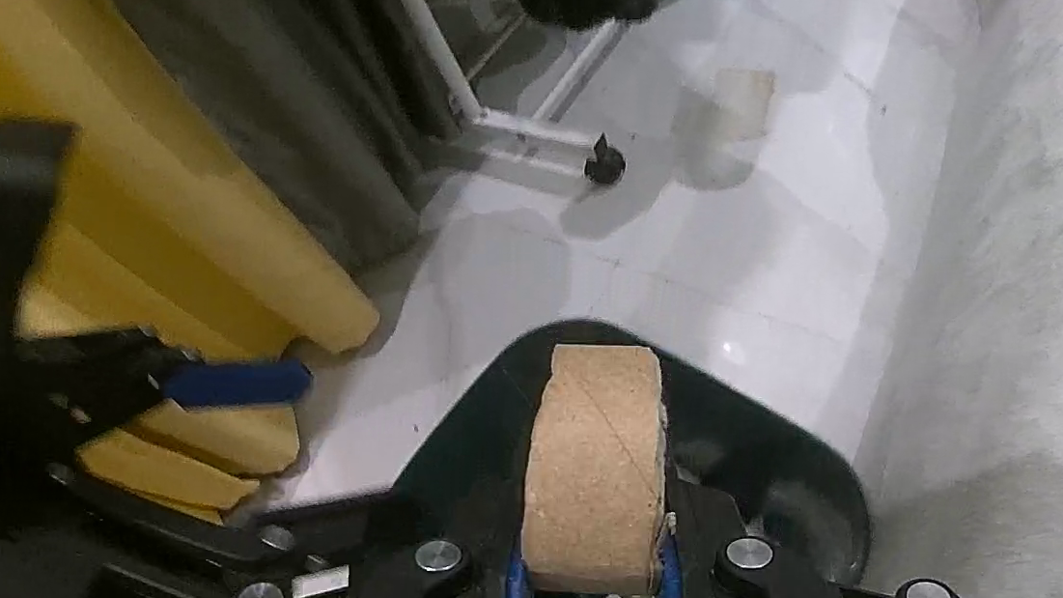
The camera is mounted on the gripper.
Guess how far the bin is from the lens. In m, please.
0.272 metres
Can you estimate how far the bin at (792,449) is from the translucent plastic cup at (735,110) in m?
0.586 metres
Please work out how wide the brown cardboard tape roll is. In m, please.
0.021 metres
